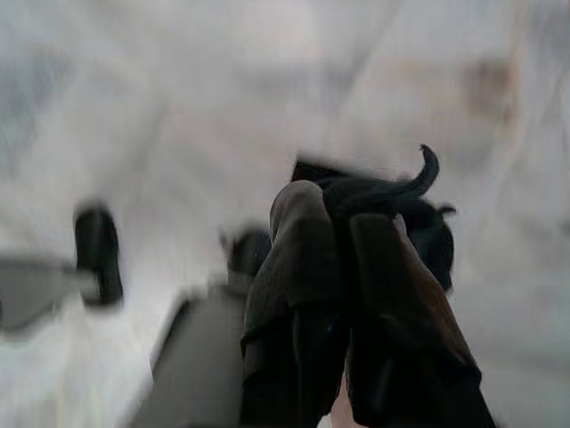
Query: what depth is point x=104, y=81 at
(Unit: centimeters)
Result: 61.8 centimeters.
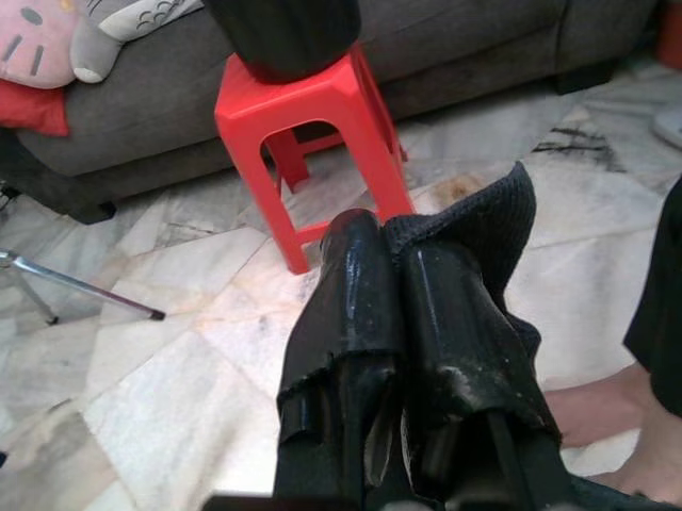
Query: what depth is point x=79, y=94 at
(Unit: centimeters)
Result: 108.8 centimeters.
